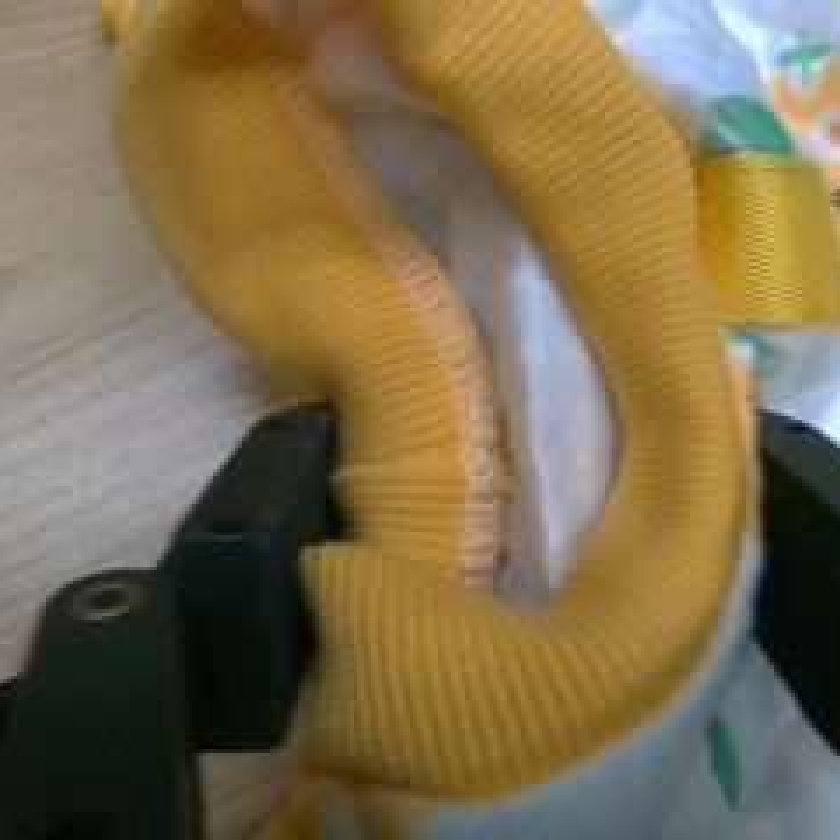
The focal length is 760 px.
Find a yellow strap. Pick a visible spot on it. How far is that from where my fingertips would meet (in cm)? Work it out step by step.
Where the fingertips would meet: at (520, 464), depth ~ 11.2 cm
Yellow strap: at (782, 260), depth ~ 7.9 cm
Forward = object depth - fingertip depth = 7.9 - 11.2 = -3.3 cm
Right of the fingertips ~ 2.4 cm
Down from the fingertips ~ -2.3 cm
Distance = sqrt(forward**2 + right**2 + down**2) = sqrt((-3.3)**2 + 2.4**2 + (-2.3)**2) = 4.7 cm
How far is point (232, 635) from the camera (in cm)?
6.6
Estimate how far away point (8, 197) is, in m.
0.119
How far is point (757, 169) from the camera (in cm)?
7.6
